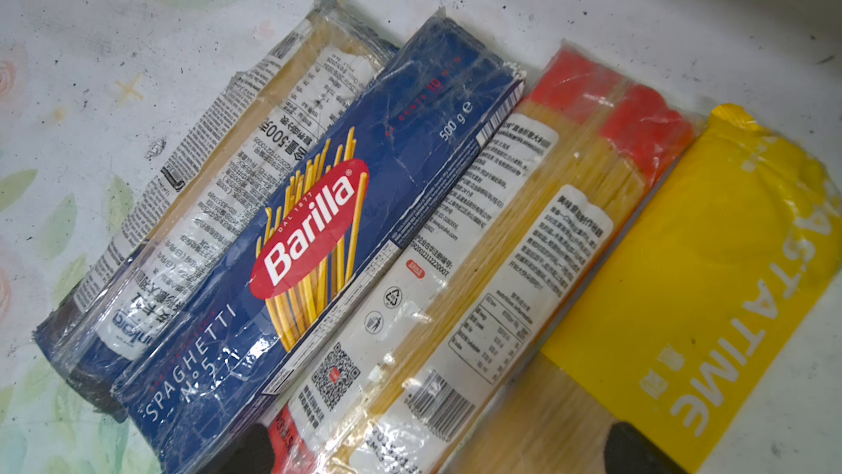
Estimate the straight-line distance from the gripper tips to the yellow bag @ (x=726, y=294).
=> 14.2 centimetres.
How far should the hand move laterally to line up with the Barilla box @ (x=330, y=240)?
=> 5.3 centimetres left.
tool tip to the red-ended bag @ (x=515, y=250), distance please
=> 9.4 centimetres.
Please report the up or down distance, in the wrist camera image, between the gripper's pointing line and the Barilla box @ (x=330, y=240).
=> 1.2 centimetres up.
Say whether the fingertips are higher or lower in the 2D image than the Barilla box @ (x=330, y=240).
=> Lower.
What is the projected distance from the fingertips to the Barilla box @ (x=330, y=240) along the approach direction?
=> 9.4 centimetres.
